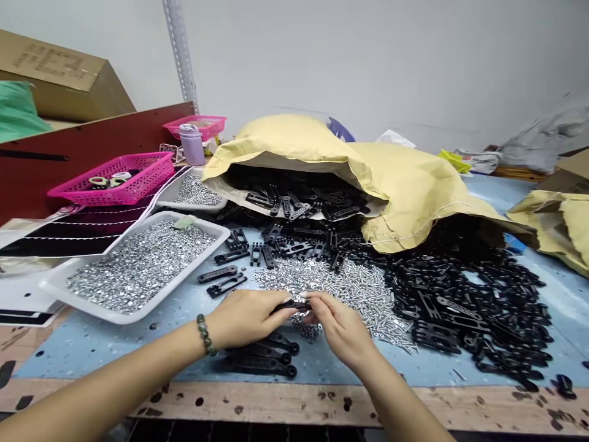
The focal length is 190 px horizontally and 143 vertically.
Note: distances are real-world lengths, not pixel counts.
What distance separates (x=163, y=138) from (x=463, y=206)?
1.004 m

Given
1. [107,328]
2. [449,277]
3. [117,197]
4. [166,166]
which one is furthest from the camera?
[166,166]

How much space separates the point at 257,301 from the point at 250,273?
0.152 m

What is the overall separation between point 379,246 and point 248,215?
33.2 centimetres

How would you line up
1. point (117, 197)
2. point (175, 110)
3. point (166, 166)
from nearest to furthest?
point (117, 197), point (166, 166), point (175, 110)

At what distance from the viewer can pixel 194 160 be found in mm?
724

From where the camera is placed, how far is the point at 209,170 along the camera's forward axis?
1.268 feet

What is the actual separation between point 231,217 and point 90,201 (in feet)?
1.015

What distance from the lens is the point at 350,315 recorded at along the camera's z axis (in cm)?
25.3

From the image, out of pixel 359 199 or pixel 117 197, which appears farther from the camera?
pixel 359 199

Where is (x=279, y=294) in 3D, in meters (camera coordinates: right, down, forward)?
(-0.021, 0.135, 0.267)

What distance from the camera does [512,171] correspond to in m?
1.661

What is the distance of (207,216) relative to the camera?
1.522ft

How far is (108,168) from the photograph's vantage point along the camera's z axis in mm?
505

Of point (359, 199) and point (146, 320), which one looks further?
point (359, 199)

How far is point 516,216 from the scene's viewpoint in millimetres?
816

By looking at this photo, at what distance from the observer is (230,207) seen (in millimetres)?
491

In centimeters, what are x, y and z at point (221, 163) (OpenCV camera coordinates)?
(-16.1, -16.9, 41.6)

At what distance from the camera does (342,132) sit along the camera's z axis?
1218 mm

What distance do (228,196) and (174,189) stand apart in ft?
0.825

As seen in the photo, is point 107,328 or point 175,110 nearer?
point 107,328

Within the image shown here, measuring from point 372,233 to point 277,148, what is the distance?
0.356m

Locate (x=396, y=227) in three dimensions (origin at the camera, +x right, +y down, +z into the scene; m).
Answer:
(0.245, 0.022, 0.484)
